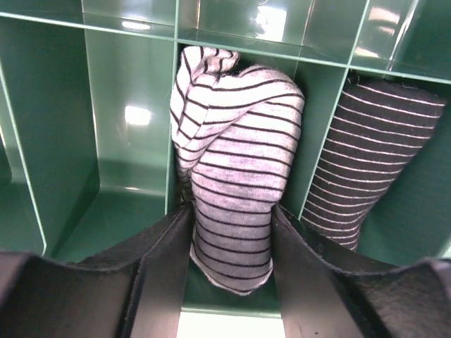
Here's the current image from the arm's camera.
What's the range from the camera to the dark green divided tray?
0.17 meters
How much jaw opening does the grey-and-white striped underwear near 235,122 require?
0.05 meters
What is the distance between the camera and the grey-and-white striped underwear near 235,122?
0.11 meters
